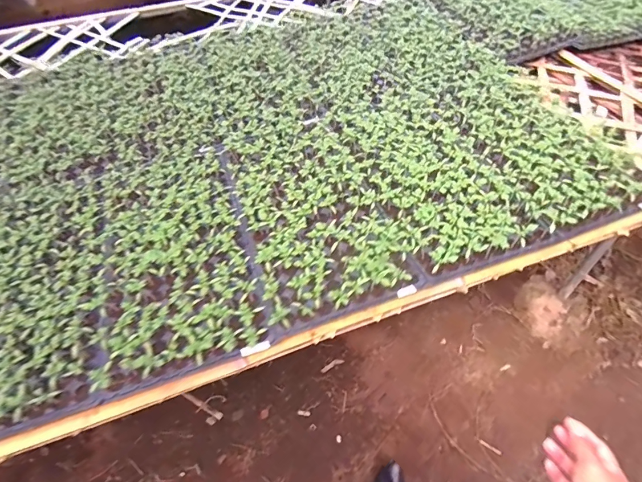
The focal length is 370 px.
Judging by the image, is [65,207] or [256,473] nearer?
[65,207]

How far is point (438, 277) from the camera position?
717mm

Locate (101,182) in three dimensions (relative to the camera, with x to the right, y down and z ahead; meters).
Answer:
(-0.509, -0.136, 0.858)

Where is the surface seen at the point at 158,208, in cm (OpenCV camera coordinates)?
(-35.0, -7.1, 79.9)

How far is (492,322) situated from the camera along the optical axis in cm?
148.6

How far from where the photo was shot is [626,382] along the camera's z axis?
4.343 ft

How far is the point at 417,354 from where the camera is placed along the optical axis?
4.688 feet

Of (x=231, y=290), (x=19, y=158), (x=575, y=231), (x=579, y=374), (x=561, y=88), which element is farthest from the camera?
(x=579, y=374)

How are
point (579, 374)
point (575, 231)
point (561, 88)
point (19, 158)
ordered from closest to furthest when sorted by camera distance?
point (575, 231)
point (19, 158)
point (561, 88)
point (579, 374)

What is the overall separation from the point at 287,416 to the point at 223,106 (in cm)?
104.9

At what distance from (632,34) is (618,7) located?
0.145 m

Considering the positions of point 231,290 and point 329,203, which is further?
point 329,203

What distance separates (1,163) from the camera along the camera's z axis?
899 mm

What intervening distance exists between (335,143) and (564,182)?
50.4 cm

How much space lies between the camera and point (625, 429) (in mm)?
1252

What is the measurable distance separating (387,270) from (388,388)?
0.867 m

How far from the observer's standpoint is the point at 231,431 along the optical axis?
1.289m

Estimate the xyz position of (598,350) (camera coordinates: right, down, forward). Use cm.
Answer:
(101.9, 40.1, 139.5)

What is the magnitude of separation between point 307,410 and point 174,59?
1.266 metres

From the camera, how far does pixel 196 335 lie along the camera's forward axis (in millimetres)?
611

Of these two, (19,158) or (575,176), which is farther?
(19,158)

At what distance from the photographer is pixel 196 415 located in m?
1.319

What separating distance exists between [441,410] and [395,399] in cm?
15.6
